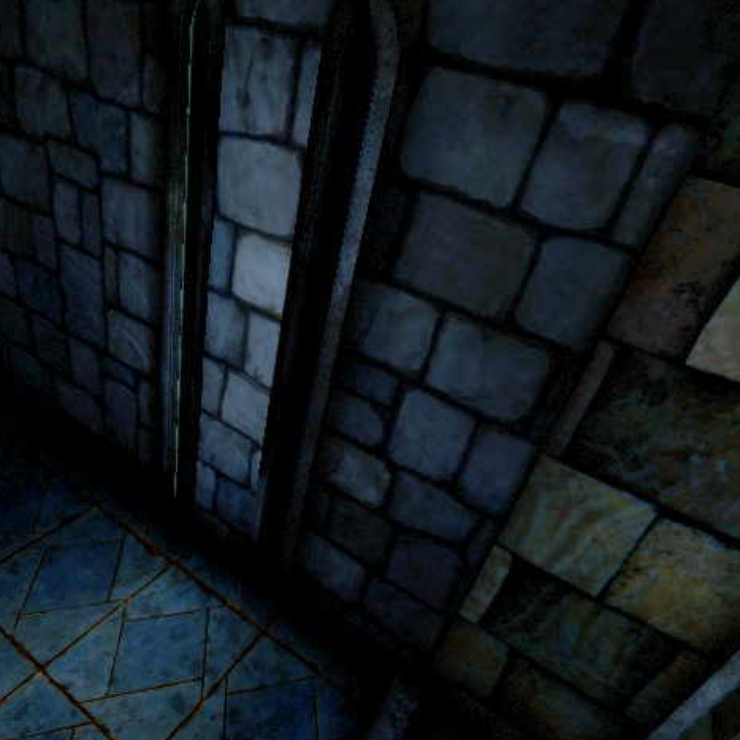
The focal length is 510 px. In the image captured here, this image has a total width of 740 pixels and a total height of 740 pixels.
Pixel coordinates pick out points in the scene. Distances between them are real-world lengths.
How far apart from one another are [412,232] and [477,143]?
0.45m

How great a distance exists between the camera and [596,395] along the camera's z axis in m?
2.26

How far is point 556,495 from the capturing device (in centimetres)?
250

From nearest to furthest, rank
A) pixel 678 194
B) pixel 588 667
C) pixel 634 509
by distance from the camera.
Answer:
pixel 678 194 < pixel 634 509 < pixel 588 667

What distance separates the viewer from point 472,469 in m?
2.63

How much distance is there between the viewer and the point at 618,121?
190 cm

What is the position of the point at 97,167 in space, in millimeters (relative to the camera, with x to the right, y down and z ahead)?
(-1760, -1293, 3240)

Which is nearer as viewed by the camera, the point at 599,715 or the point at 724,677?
the point at 724,677

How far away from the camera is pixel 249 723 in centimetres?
296

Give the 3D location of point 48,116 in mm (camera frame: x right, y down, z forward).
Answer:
(-2115, -1649, 3303)

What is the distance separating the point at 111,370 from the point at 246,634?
7.39ft

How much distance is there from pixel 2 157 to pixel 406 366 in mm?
3446

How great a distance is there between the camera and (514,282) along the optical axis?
2248 millimetres

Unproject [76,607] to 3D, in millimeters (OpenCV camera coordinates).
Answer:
(-2028, 1645, 3308)

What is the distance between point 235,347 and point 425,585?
189cm

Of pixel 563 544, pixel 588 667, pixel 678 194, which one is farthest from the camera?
pixel 588 667

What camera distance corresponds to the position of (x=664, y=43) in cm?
178

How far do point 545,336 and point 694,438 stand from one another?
715mm

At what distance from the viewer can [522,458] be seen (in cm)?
249

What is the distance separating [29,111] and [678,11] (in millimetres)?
3701

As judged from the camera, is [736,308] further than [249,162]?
No

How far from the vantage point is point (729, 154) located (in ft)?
5.95
